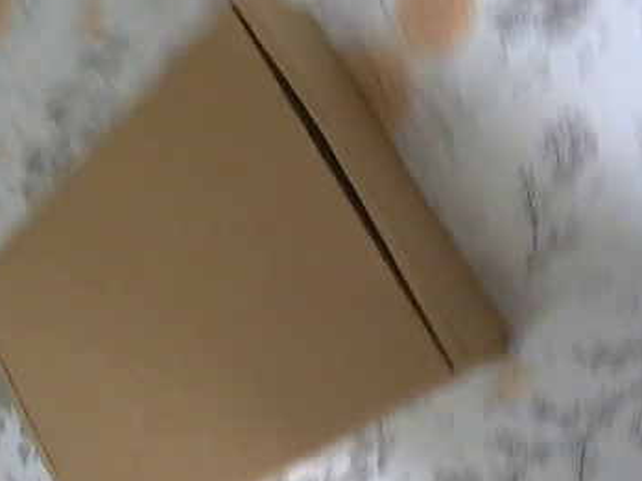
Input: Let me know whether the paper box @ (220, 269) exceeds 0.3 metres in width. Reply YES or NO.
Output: NO
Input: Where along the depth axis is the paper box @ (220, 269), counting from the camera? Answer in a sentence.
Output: In this image, the depth of the paper box @ (220, 269) is roughly 24.5 centimetres.
